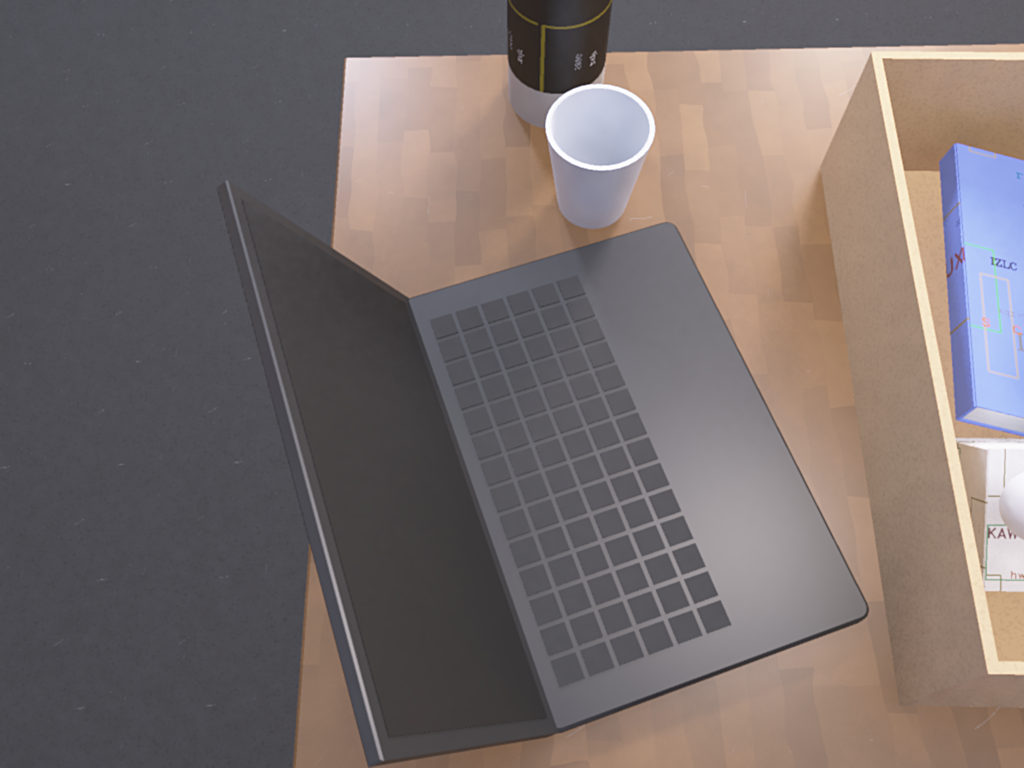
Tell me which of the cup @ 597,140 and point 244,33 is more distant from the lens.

point 244,33

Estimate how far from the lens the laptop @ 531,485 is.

0.619 m

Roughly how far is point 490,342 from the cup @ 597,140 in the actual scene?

0.177 m

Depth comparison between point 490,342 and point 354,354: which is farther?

point 490,342

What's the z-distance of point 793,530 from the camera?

0.606 m

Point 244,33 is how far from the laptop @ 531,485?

1.361 m

